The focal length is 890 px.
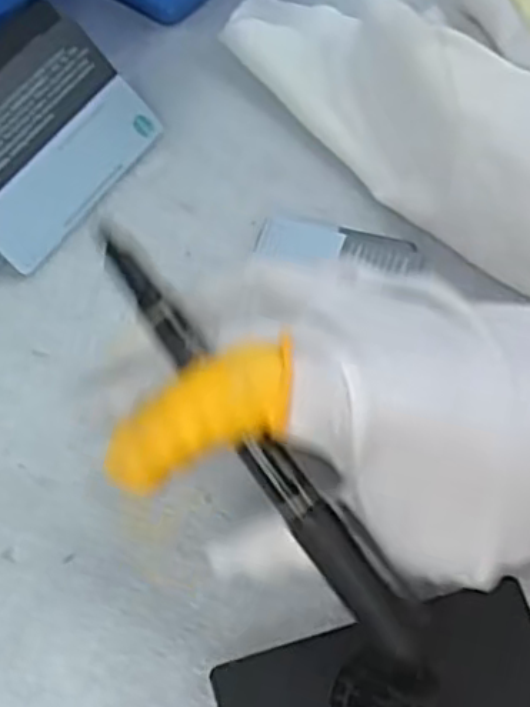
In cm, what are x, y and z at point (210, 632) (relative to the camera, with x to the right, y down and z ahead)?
(-1.5, 7.9, 24.6)

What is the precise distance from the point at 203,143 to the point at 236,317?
0.461ft

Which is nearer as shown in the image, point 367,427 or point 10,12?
point 367,427

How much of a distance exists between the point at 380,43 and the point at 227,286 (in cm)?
14.6

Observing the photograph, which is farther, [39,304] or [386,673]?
[39,304]

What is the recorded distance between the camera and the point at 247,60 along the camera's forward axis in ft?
1.181

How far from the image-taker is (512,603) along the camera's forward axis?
0.233 m

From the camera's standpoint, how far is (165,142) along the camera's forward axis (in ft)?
1.151

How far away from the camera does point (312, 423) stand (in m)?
0.201

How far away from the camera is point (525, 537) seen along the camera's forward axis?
0.733ft

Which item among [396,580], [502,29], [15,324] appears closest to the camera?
[396,580]

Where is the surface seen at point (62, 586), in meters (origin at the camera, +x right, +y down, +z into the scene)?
(-0.059, 0.067, 0.251)

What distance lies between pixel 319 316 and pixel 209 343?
1.14 inches

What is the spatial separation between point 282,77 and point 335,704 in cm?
23.5

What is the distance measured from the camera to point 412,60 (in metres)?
0.325

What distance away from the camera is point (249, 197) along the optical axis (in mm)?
334

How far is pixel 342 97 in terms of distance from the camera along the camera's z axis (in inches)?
13.80

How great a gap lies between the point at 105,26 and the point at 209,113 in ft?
0.223

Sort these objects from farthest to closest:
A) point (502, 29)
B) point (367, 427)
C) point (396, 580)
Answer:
point (502, 29), point (396, 580), point (367, 427)

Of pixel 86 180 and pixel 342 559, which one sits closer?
pixel 342 559

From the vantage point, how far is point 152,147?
34.8 centimetres

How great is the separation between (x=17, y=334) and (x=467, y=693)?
0.181 meters

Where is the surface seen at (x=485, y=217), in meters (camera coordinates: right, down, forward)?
(0.071, -0.043, 0.301)
